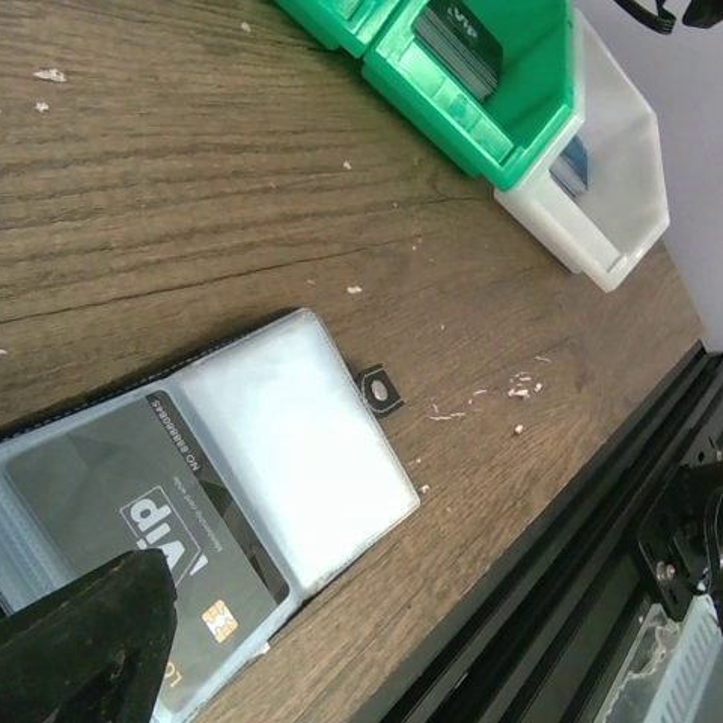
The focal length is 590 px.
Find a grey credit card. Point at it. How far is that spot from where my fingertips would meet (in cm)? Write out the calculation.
Where the fingertips would meet: at (446, 581), depth ≈ 9.5 cm
Grey credit card: at (124, 482), depth ≈ 18.1 cm
Ahead = object depth − fingertip depth = 18.1 − 9.5 = 8.6 cm
Right of the fingertips ≈ -9.9 cm
Down from the fingertips ≈ 0.1 cm
Straight-line distance = √(ahead² + right² + down²) = √(8.6² + (-9.9)² + 0.1²) = 13.1 cm
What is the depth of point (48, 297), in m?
0.196
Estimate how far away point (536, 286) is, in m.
0.428
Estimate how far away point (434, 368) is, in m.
0.321
